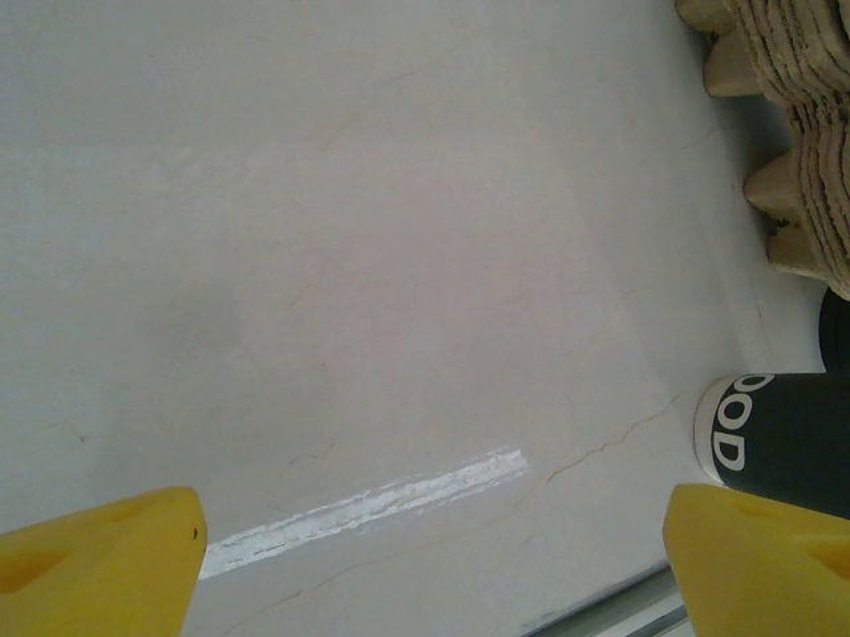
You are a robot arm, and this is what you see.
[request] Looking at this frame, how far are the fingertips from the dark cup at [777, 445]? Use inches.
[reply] 8 inches from the fingertips.
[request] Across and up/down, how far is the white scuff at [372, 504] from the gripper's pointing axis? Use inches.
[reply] Move the gripper 1 inch left and 3 inches down.
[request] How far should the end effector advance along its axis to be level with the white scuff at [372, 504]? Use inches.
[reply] Around 3 inches forward.
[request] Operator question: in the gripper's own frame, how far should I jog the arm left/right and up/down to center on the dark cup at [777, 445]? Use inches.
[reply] In the gripper's own frame, pointing the fingers straight at the dark cup at [777, 445] calls for a shift of 6 inches right and 3 inches down.
